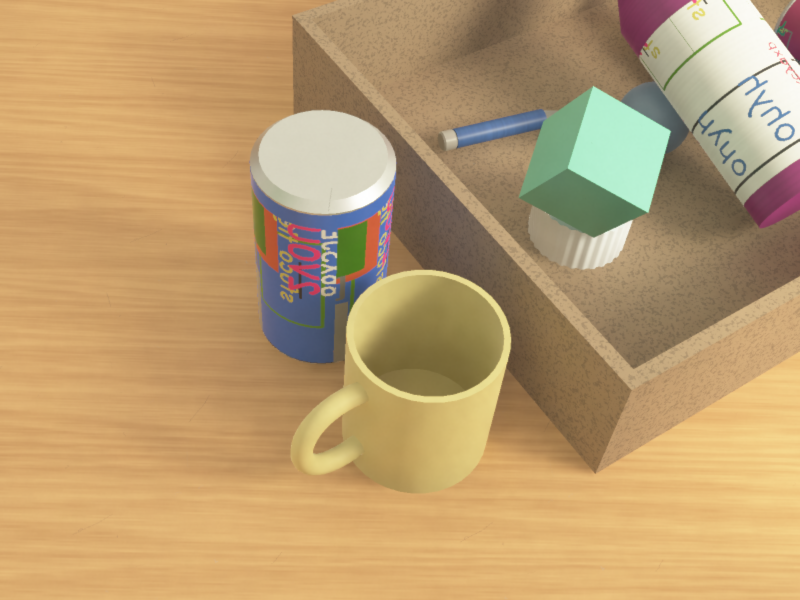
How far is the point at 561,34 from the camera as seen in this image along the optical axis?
0.73 m

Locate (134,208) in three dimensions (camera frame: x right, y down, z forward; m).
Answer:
(-0.153, -0.053, 0.608)

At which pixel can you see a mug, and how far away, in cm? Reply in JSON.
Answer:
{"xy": [415, 356], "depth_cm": 53.8}

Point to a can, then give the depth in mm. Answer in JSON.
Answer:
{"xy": [318, 227], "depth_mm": 462}

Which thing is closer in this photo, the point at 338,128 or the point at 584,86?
the point at 338,128

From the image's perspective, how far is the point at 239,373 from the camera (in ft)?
1.78

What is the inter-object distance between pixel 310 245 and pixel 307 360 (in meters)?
0.09

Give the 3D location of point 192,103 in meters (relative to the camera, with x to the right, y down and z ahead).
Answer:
(-0.131, -0.124, 0.667)

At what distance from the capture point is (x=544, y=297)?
49.4 centimetres

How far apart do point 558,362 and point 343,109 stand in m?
0.20

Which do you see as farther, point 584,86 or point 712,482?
point 584,86

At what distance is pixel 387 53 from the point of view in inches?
26.18

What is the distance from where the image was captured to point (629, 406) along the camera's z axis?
18.73 inches

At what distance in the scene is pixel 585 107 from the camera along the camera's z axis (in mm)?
530

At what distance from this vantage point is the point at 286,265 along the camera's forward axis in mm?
488

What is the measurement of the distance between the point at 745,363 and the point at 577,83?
0.25m

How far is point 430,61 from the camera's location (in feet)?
2.28

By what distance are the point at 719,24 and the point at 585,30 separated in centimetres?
17.2

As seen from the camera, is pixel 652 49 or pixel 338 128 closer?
pixel 338 128
